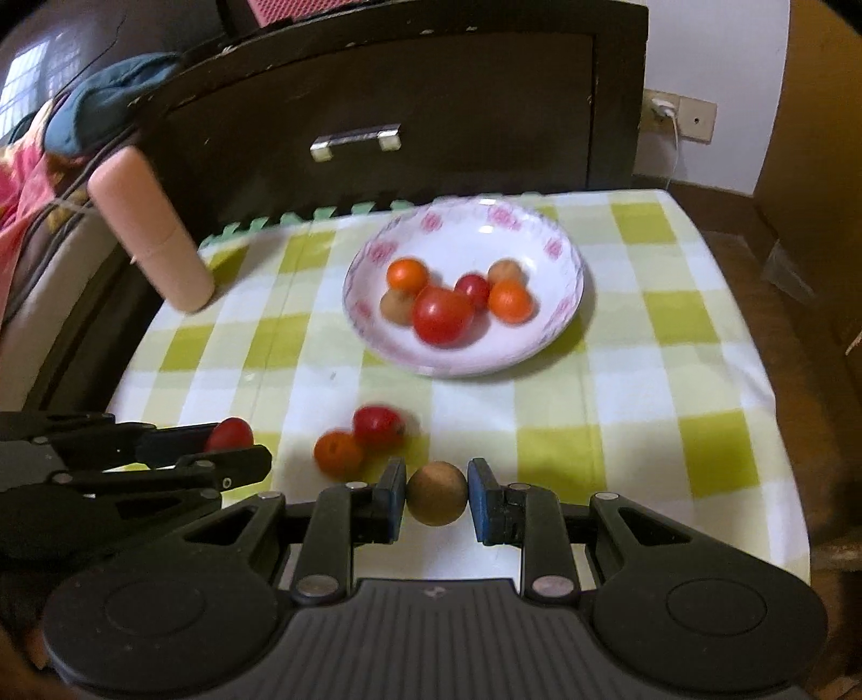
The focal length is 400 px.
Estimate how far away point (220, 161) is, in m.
0.368
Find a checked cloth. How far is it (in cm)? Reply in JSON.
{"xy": [593, 388], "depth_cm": 25.8}
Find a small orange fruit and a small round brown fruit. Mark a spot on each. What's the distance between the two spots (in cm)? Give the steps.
Small orange fruit: at (338, 454), depth ≈ 24.1 cm
Small round brown fruit: at (437, 493), depth ≈ 13.2 cm
Offset across the image ≈ 6.1 cm
Depth offset = 24.1 - 13.2 = 10.9 cm
Straight-line distance = √(offset across the image² + depth offset²) = √(6.1² + 10.9²) = 12.5 cm
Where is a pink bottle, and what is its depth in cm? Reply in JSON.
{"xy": [151, 232], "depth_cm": 27.7}
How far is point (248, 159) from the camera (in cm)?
36.7
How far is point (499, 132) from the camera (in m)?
0.325
